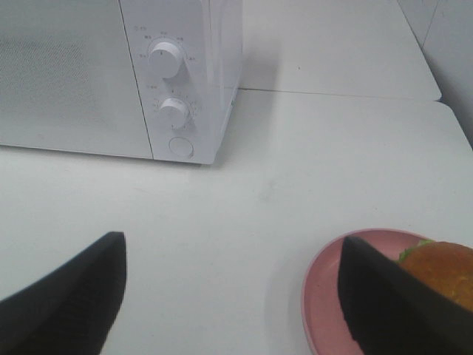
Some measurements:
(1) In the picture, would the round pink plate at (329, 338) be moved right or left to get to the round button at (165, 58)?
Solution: left
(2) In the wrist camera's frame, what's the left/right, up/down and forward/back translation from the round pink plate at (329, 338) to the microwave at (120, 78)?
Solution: left by 0.239 m, up by 0.282 m, forward by 0.099 m
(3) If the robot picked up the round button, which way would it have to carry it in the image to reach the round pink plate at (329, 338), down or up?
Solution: down
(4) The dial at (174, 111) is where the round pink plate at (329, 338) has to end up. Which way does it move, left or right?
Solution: left
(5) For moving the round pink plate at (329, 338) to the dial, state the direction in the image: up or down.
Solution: up
